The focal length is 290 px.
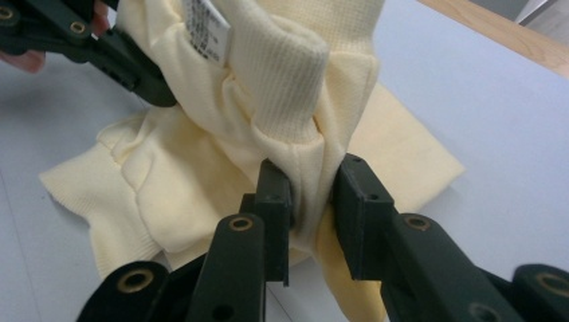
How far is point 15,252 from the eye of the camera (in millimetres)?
151

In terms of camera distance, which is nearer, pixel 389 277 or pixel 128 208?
pixel 389 277

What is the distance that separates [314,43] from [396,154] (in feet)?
0.409

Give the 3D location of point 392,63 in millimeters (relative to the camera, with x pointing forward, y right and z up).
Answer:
(254, 95, 85)

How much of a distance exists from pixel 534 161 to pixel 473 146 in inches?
1.60

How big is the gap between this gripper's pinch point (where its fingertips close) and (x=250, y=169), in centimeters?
2.2

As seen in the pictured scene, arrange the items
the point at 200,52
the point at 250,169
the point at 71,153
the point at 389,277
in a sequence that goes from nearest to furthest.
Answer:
the point at 389,277 < the point at 200,52 < the point at 250,169 < the point at 71,153

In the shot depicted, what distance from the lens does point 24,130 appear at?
19.8 centimetres

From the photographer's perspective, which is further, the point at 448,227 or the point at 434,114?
the point at 434,114

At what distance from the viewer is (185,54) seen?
9.4cm

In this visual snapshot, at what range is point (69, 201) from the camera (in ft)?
0.499

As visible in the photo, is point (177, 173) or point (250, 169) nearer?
point (250, 169)

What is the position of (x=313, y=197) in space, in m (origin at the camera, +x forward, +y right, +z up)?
(0.091, 0.009, -0.012)

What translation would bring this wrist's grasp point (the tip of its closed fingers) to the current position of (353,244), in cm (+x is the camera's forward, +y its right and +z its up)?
(-3.4, 1.0, -1.6)

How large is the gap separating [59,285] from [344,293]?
5.58 inches

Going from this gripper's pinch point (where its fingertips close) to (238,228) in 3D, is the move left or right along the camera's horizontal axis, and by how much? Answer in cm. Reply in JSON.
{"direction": "left", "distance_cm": 1.9}

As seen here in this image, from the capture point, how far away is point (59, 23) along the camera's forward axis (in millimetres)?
126

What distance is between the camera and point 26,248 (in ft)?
0.500

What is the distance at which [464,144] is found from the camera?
0.673 ft

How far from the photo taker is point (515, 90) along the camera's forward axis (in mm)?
239

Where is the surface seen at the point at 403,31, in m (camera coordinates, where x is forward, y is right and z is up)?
(0.284, 0.117, 0.126)

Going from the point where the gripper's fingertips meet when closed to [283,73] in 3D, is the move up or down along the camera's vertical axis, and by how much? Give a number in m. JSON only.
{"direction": "up", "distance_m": 0.030}

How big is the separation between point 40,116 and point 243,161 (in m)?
0.184

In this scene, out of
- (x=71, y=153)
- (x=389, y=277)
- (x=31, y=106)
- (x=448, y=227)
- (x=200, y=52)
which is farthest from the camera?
(x=31, y=106)

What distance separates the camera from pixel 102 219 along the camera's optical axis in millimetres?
141

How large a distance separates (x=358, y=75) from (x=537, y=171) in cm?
18.7

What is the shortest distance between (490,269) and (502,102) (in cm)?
14.3
